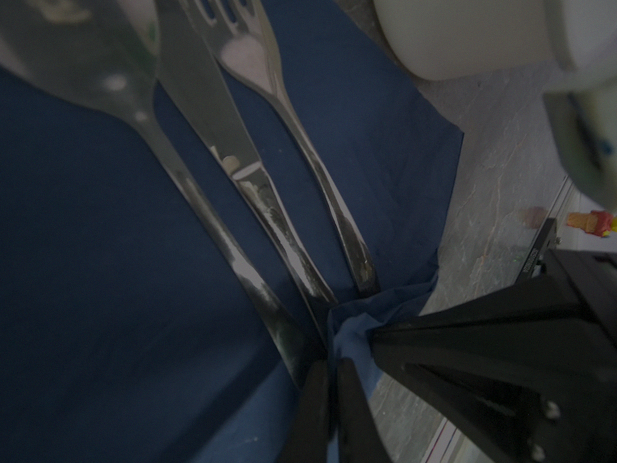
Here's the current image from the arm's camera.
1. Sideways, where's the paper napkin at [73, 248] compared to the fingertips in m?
Left 0.060m.
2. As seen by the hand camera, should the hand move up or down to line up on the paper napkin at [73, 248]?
Up.
